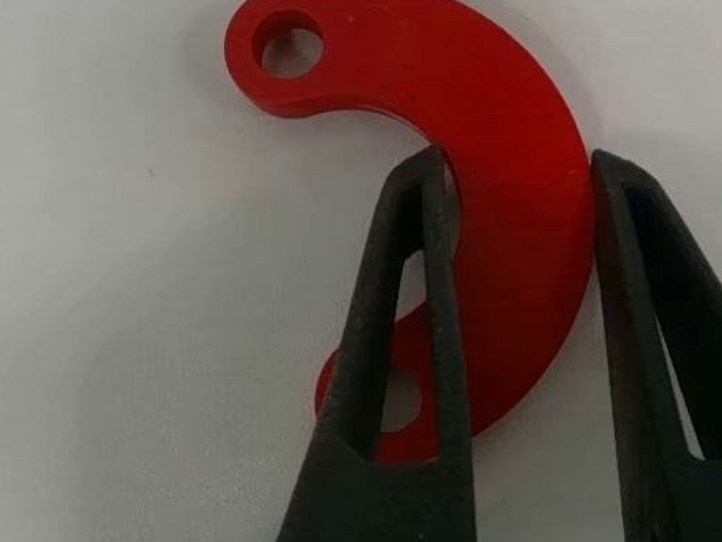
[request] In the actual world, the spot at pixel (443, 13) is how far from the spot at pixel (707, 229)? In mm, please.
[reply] roughly 50 mm
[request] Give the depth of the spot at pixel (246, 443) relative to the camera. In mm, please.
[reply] roughly 127 mm
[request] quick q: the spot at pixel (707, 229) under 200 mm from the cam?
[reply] yes
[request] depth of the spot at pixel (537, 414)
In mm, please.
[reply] roughly 121 mm
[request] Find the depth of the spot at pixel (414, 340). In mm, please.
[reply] roughly 120 mm
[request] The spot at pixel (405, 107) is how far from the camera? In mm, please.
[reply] roughly 129 mm
